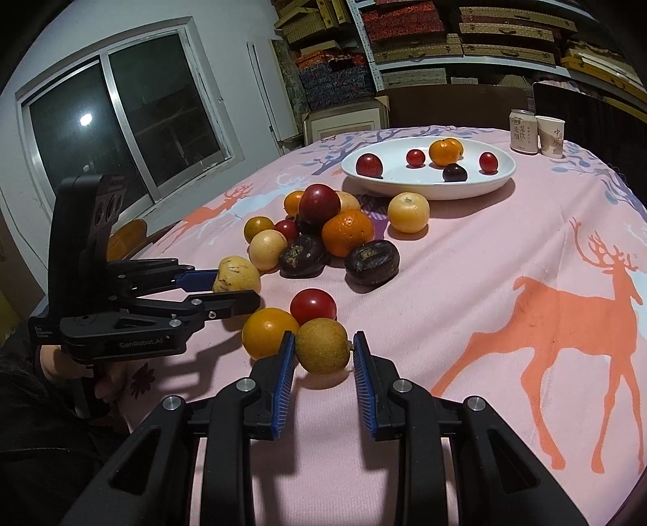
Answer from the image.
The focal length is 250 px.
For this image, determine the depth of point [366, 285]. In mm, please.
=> 185 mm.
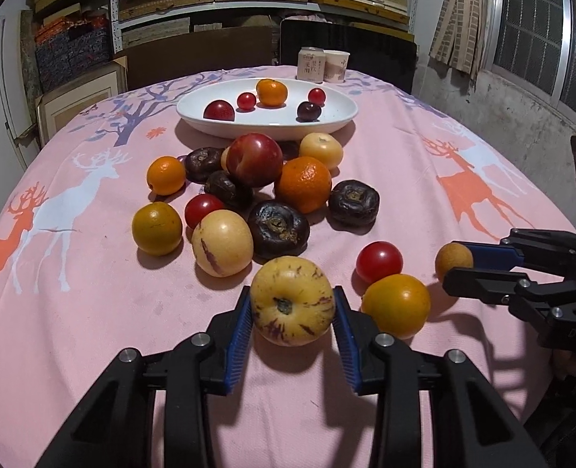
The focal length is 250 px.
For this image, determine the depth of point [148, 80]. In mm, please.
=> 987 mm.
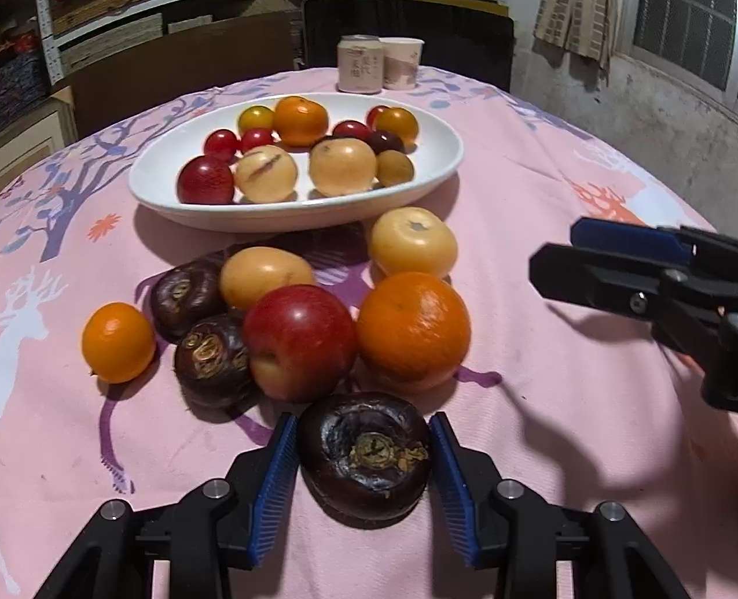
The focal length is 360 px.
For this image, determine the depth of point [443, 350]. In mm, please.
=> 121 mm.
